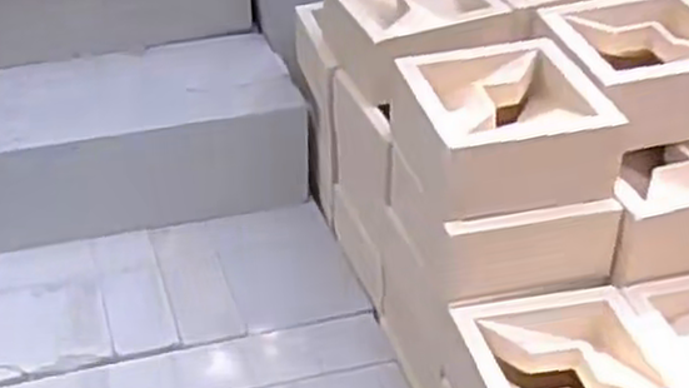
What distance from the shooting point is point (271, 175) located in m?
1.422

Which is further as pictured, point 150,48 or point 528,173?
point 150,48

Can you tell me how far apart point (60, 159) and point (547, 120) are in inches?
27.74

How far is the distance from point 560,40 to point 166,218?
2.103 ft

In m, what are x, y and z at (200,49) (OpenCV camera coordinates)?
(-0.233, -0.236, 1.455)

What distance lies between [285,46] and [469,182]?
2.029 feet

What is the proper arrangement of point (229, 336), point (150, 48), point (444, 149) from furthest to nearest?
1. point (150, 48)
2. point (229, 336)
3. point (444, 149)

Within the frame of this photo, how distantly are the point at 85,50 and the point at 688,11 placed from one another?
89.3cm

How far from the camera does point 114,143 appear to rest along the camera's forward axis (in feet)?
4.329

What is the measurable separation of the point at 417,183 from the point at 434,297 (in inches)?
5.12

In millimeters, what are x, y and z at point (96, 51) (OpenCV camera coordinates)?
(-412, -238, 1469)

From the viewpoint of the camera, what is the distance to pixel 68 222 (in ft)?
4.390

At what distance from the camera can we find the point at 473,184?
3.138ft

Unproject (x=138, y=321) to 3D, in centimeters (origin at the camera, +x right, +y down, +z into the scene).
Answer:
(-28.6, 17.7, 124.1)

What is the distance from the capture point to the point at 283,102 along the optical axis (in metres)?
1.401

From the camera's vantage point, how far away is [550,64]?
104.2 centimetres

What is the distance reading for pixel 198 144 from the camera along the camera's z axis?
4.483ft

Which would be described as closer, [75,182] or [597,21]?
[597,21]

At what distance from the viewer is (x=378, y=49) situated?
3.560 ft

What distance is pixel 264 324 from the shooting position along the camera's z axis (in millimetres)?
1252

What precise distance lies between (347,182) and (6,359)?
52.6 cm

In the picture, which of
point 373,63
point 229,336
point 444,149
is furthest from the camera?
point 229,336

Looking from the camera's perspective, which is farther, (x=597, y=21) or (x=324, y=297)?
(x=324, y=297)
